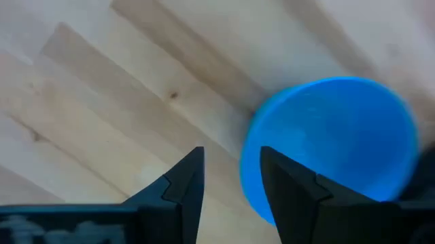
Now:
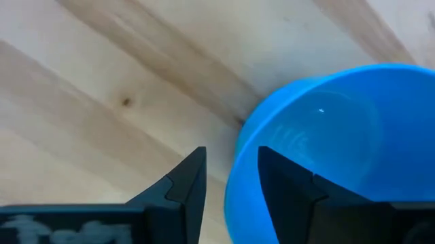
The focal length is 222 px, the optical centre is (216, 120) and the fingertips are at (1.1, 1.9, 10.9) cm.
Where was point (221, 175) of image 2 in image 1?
[234, 153]
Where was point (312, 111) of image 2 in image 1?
[303, 108]
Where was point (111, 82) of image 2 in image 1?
[164, 80]
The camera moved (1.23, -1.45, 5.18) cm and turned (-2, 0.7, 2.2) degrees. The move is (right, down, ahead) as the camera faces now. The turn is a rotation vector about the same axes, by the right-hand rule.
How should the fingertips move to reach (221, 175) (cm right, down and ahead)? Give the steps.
In image 1: (234, 153)
Lens distortion: small
With the camera's turn undone = (234, 153) rotated by (2, -0.7, -2.2) degrees = (232, 144)
Parallax in y = 144 - 175 = -31 px
Pixels from centre = 144 - 120 = 24 px
Depth = (focal length * move down - pixels from centre * move ahead) / parallax = (222 * (-1.45) - 24 * 5.18) / (-31) = (-321.9 - 124.32) / (-31) = -446.22 / (-31) = 14.4 cm
Right of the camera = (x - centre x) * depth / focal length = (221 - 216) * 14.4 / 222 = 0.3 cm
Down from the camera = (y - centre y) * depth / focal length = (175 - 120) * 14.4 / 222 = 3.6 cm
Offset = (right, down, depth) - fingertips = (0.3, 3.6, 14.4) - (1.1, 1.9, 10.9) = (-0.8, 1.7, 3.5) cm
Between the fingers? no
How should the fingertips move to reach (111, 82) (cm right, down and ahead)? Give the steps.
In image 1: (164, 80)
Lens distortion: small
With the camera's turn undone = (164, 80) rotated by (2, -0.7, -2.2) degrees = (159, 74)
Parallax in x = 159 - 111 = 48 px
Pixels from centre = 159 - 216 = -57 px
Depth = (focal length * move right - pixels from centre * move ahead) / parallax = (222 * 1.23 - (-57) * 5.18) / 48 = (273.06 - (-295.26)) / 48 = 568.32 / 48 = 11.8 cm
Right of the camera = (x - centre x) * depth / focal length = (111 - 216) * 11.8 / 222 = -5.6 cm
Down from the camera = (y - centre y) * depth / focal length = (82 - 120) * 11.8 / 222 = -2.0 cm
Offset = (right, down, depth) - fingertips = (-5.6, -2.0, 11.8) - (1.1, 1.9, 10.9) = (-6.7, -3.9, 0.9) cm
Between the fingers? no
